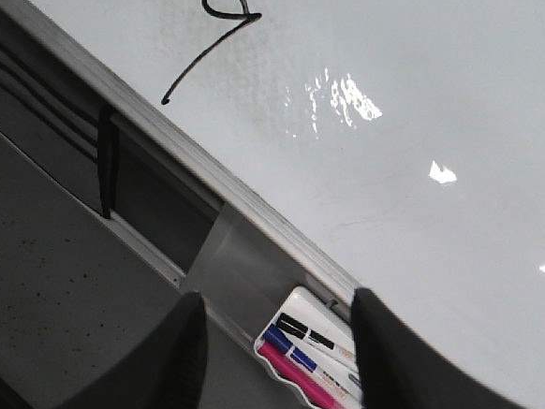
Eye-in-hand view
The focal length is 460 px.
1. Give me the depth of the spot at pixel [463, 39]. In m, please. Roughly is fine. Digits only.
0.28
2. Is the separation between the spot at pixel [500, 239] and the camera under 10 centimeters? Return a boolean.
false
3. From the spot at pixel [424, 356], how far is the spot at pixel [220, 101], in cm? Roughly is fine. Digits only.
28
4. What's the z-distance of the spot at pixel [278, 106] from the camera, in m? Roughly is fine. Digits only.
0.33
